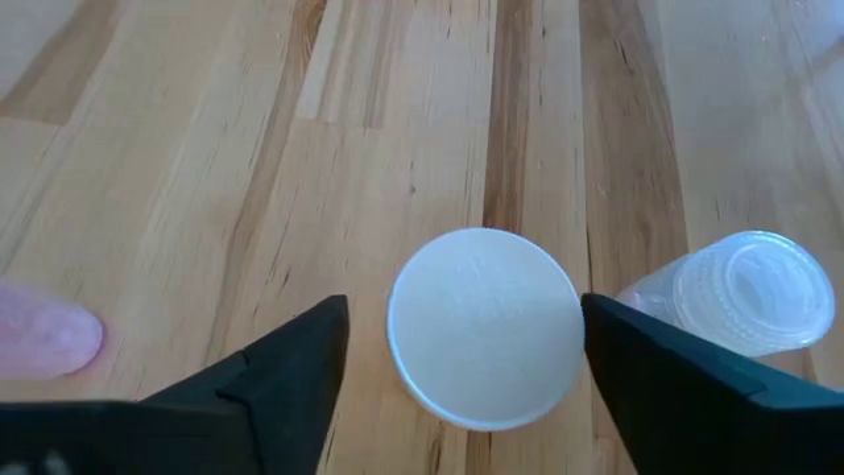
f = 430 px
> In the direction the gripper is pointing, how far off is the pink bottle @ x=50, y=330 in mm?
Approximately 14 mm
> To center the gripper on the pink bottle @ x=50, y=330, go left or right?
Left
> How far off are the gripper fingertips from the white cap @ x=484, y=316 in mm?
Approximately 14 mm
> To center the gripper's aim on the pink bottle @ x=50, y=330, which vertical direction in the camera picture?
Down
